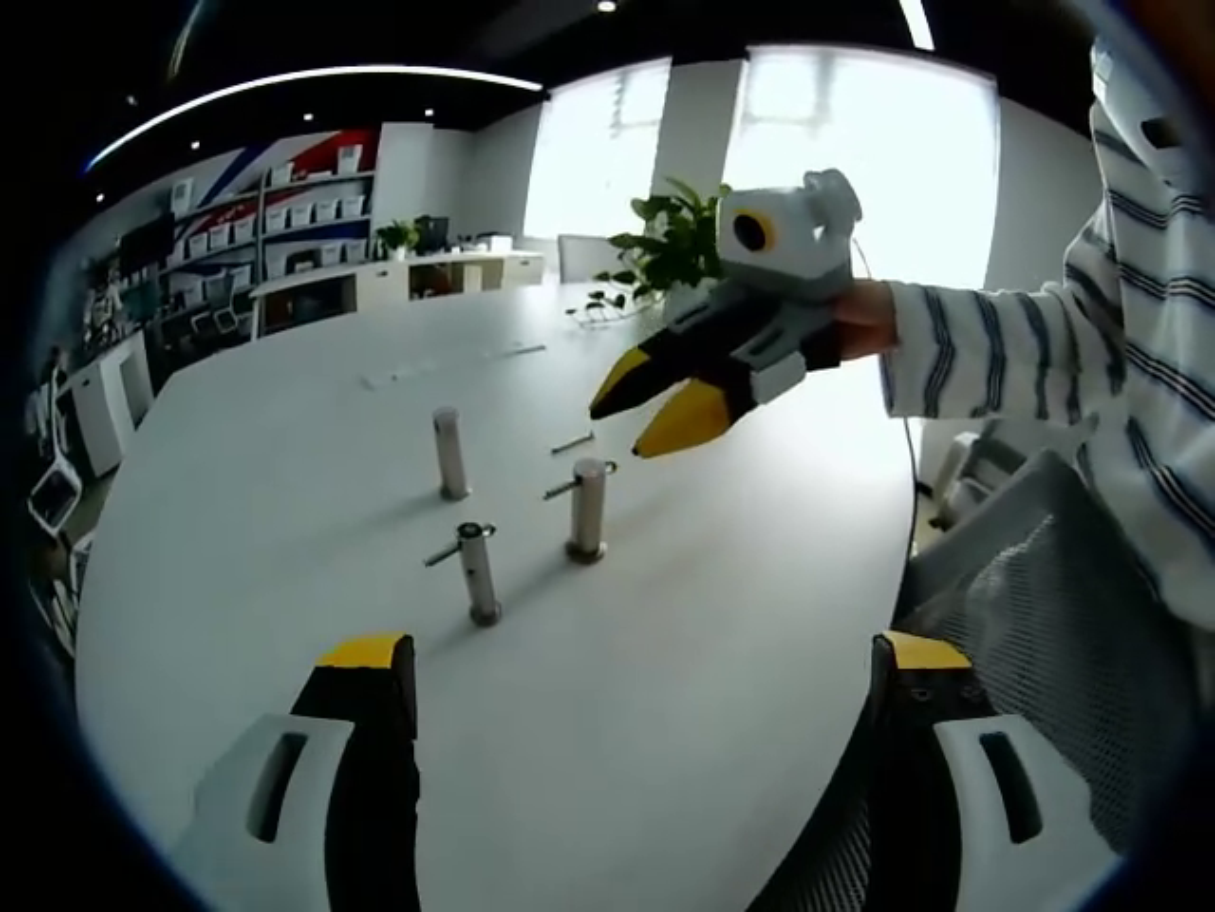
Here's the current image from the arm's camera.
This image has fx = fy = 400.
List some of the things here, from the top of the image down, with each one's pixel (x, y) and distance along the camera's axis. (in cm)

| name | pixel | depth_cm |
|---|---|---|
| green potted plant | [397, 238] | 233.5 |
| green potted plant | [676, 251] | 78.7 |
| metal cylindrical pin | [454, 485] | 27.6 |
| metal cylindrical pin | [587, 546] | 24.7 |
| metal cylindrical pin | [485, 608] | 19.2 |

